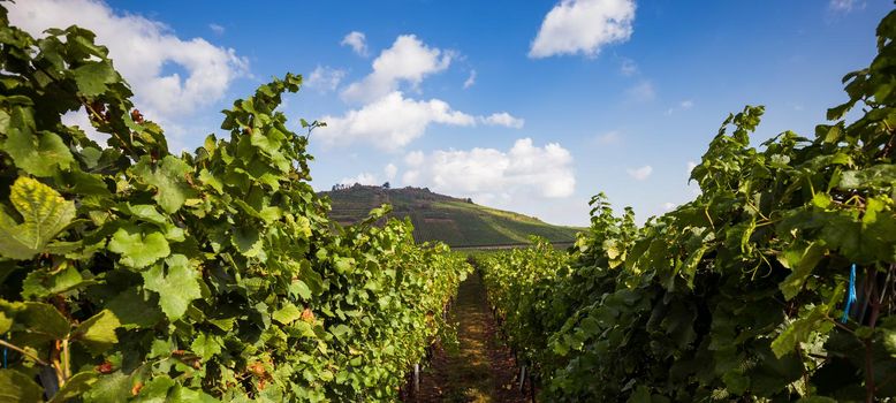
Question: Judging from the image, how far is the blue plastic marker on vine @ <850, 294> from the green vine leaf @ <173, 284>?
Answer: about 138.2 centimeters

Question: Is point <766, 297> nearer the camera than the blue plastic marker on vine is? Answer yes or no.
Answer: no

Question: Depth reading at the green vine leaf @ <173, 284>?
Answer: about 115.7 centimeters

